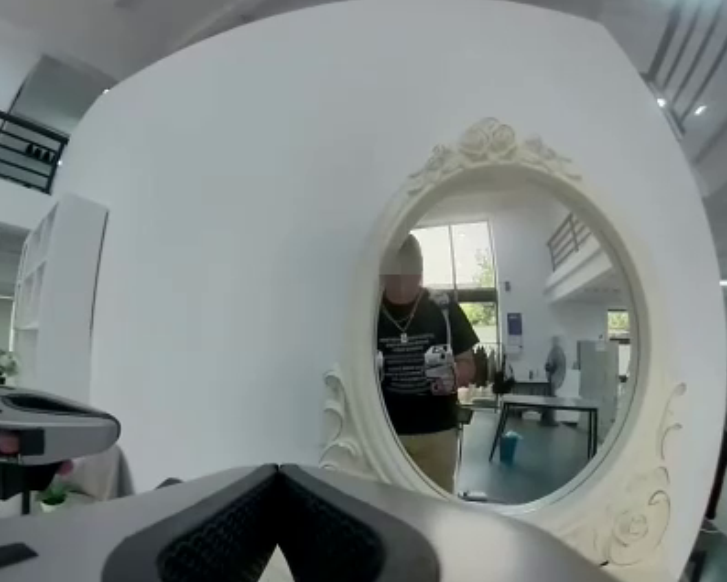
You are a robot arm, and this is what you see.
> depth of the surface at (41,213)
1.495 metres, roughly.
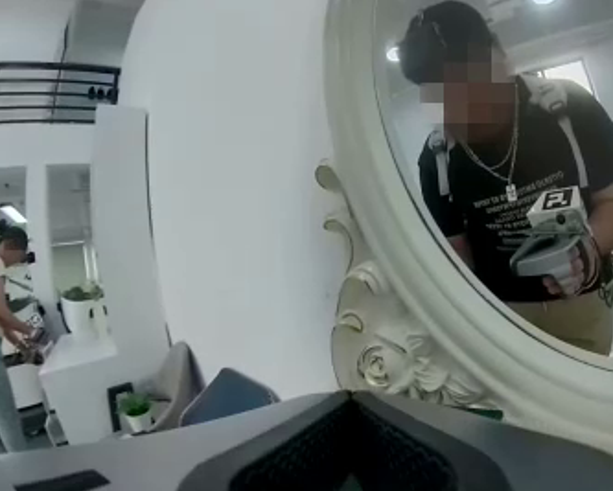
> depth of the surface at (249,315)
0.582 metres, roughly.
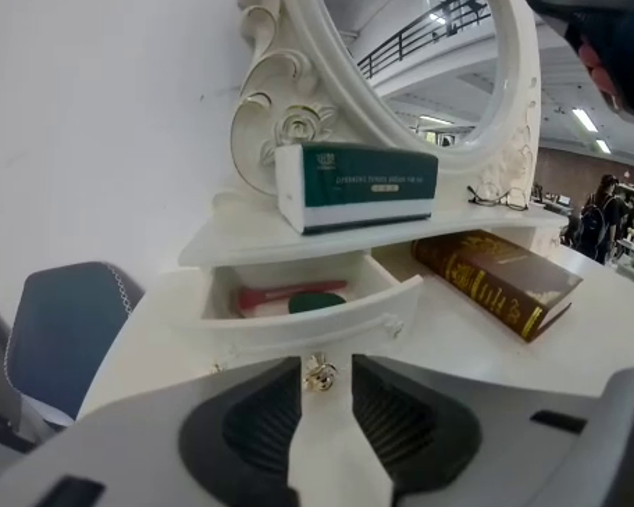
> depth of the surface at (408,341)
0.193 metres, roughly.
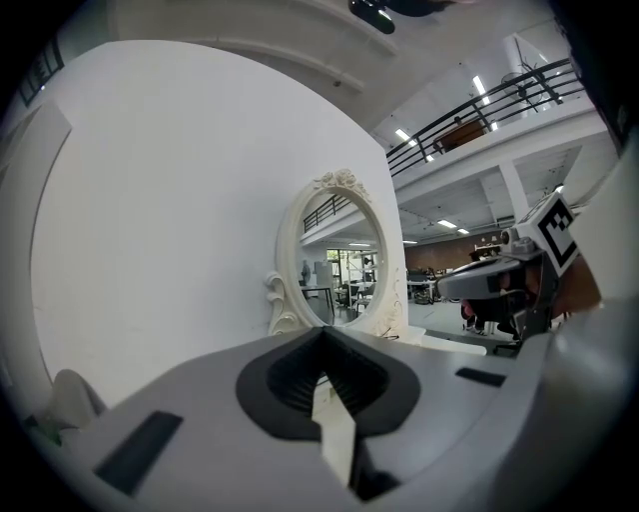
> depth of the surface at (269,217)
0.478 metres, roughly.
